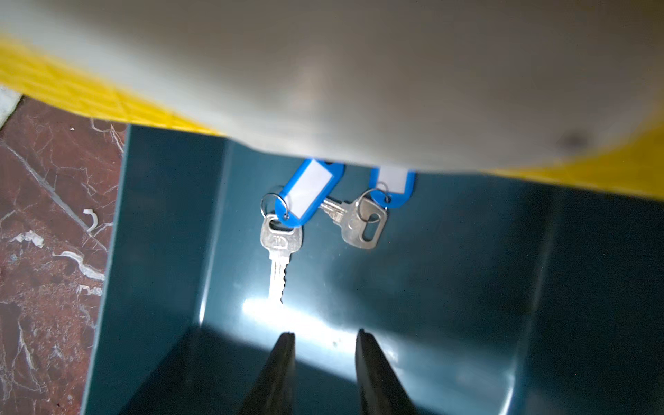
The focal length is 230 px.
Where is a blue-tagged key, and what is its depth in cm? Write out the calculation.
Position in the image: (316, 176)
Endpoints: (291, 177), (322, 201)
Apparent size = √((322 - 291)² + (201 - 177)²) = 39 px
Physical size ≈ 2.3 cm
Depth = focal length × physical size / apparent size = 230 × 2.3 / 39 = 13.6 cm
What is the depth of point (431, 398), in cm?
12.2
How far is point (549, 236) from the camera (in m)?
0.11
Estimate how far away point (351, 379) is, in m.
0.13
